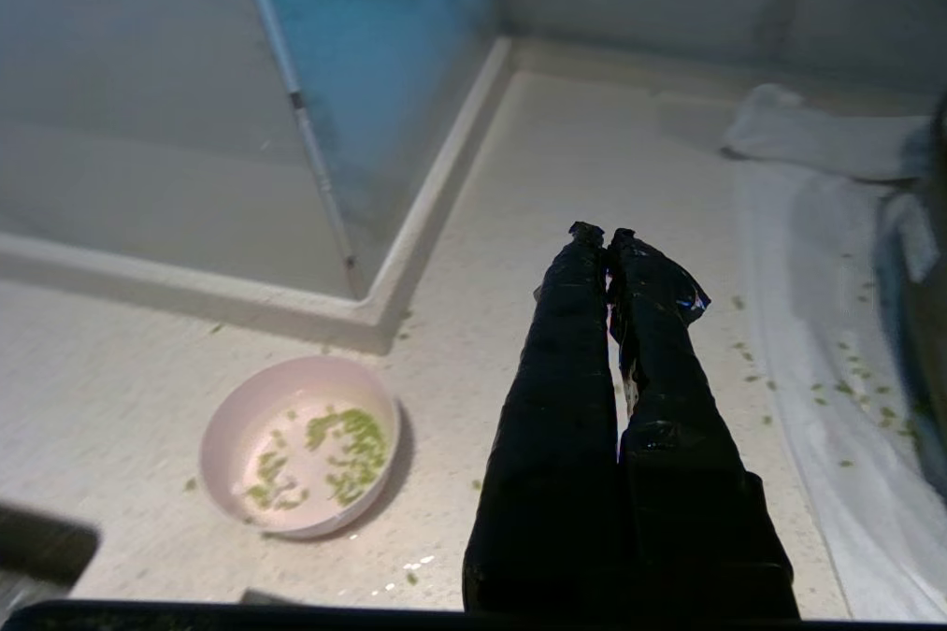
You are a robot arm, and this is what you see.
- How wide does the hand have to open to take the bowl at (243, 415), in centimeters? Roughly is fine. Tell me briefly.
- Around 12cm across.
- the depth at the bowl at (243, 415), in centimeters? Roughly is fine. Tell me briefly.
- Looks like 40cm.
